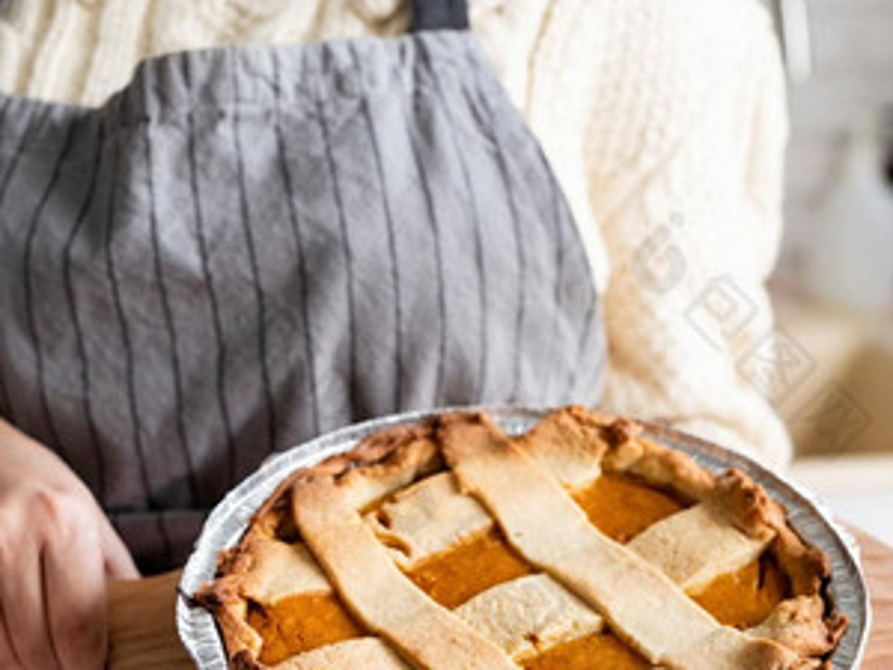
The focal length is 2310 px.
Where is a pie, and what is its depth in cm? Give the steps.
Location: (522, 611)
Edge pixels: (200, 600), (843, 617)
Apparent span = sqrt((843 - 200)^2 + (617 - 600)^2) = 643 px
Real span: about 24.4 cm
Distance from the camera = focal length * real span / apparent span = 2310 * 24.4 / 643 = 87.7 cm
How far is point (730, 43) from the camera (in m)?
1.102
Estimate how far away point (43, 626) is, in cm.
92.9
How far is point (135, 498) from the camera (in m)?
1.062
